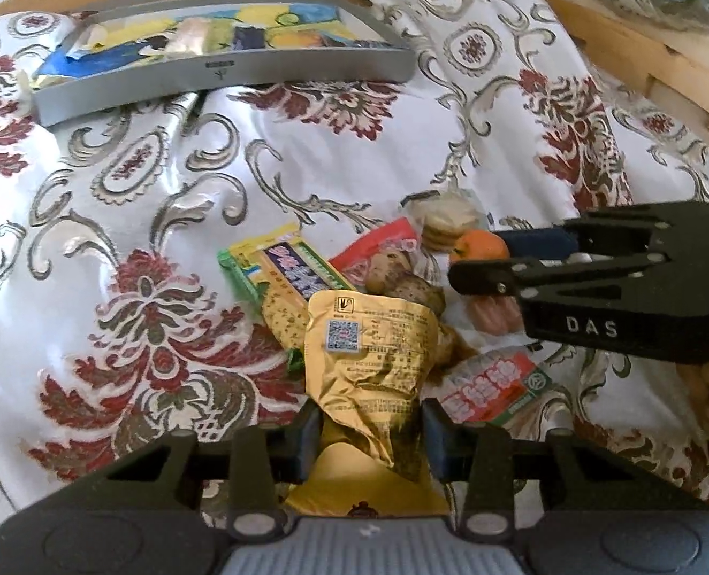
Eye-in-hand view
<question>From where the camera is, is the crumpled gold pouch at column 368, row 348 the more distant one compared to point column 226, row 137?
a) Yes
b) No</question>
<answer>b) No</answer>
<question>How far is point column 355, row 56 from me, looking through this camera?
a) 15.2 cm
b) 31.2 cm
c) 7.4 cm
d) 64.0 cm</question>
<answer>b) 31.2 cm</answer>
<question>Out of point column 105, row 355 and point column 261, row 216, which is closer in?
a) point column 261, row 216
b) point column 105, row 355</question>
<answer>b) point column 105, row 355</answer>
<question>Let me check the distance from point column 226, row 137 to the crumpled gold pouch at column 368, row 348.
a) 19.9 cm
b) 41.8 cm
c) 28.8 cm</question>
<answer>a) 19.9 cm</answer>
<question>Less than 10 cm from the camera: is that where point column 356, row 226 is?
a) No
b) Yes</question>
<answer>a) No</answer>
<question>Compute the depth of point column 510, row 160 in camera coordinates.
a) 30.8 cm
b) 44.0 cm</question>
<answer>a) 30.8 cm</answer>
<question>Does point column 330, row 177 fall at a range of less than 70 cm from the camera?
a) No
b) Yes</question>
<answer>b) Yes</answer>
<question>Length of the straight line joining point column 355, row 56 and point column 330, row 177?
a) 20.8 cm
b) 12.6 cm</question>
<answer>b) 12.6 cm</answer>
